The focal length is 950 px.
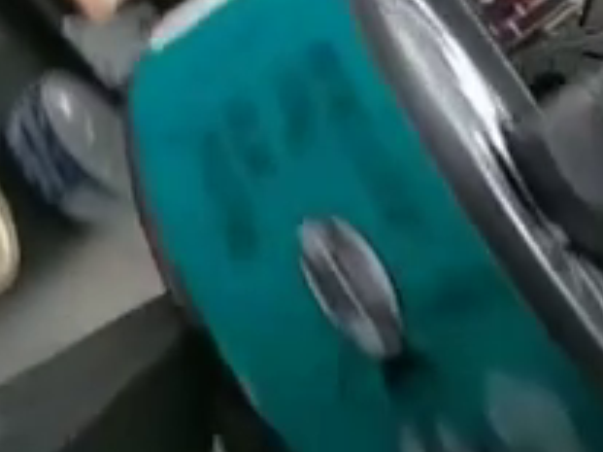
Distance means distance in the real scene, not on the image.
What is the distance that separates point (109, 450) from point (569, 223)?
2.98 inches

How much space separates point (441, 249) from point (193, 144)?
2.9 cm

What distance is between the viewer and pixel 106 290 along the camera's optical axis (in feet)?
1.759

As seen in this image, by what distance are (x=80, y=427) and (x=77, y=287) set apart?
454mm

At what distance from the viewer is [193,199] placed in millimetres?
101

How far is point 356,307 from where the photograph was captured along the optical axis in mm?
95

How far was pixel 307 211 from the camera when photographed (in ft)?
0.315

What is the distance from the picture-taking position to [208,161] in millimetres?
101

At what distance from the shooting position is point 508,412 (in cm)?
9.6

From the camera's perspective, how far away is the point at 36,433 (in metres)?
0.071

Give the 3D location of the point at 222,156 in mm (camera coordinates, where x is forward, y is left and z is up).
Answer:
(100, 8, 7)

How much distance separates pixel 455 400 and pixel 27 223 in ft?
1.473

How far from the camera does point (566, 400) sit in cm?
9.5

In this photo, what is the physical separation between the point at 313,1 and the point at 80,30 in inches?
23.74

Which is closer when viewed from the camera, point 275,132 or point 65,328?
point 275,132

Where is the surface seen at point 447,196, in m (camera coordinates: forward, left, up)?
(0.090, -0.014, 0.003)

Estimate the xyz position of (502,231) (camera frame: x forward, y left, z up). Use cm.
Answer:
(9.0, -2.0, -0.1)

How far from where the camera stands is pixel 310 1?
0.099m
